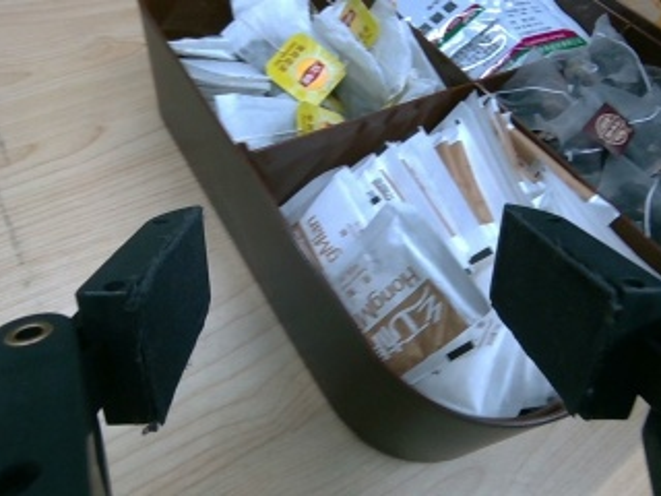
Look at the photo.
### Would you say point column 635, row 60 is behind point column 434, row 360, depth-wise, from the camera's view? (Y/N)
Y

### Would you say point column 451, row 439 is behind point column 488, row 174, depth-wise, from the camera's view? (Y/N)
N

### Would you say point column 211, row 443 is behind point column 83, row 187, depth-wise, from the camera's view? (Y/N)
N

### Looking at this photo, what's the depth of point column 253, row 339?
181 mm

### how far away is point column 451, row 439 from point column 635, row 60
228 mm

### If you stretched a string from point column 211, row 443 straight to point column 434, row 360, how long would it be?
84 mm

